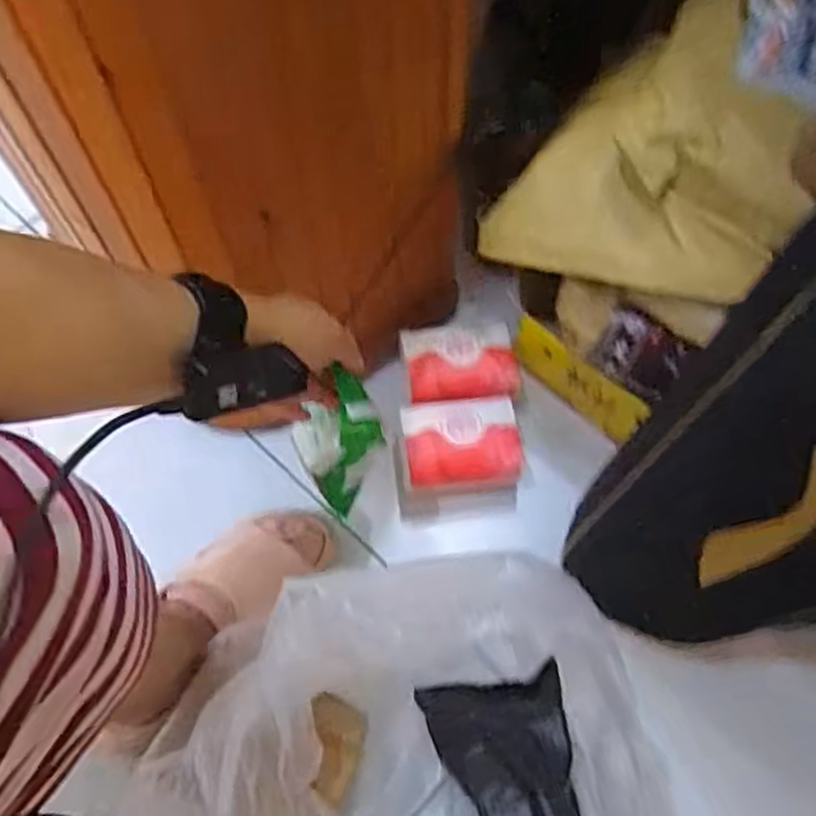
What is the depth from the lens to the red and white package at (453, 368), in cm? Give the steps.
Edge pixels: (404, 370), (515, 360)
Actual size across the line of sight: about 12.1 cm
Size in the image = sqrt((515 - 404)^2 + (370 - 360)^2) = 111 px
Focal length: about 760 px
Depth = focal length * actual size / size in the image = 760 * 12.1 / 111 = 82.8 cm
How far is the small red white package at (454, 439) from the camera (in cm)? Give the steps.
Edge pixels: (400, 445), (522, 445)
Actual size across the line of sight: about 12.4 cm
Size in the image = 522 - 400 = 122 px
Depth = focal length * actual size / size in the image = 760 * 12.4 / 122 = 77.2 cm
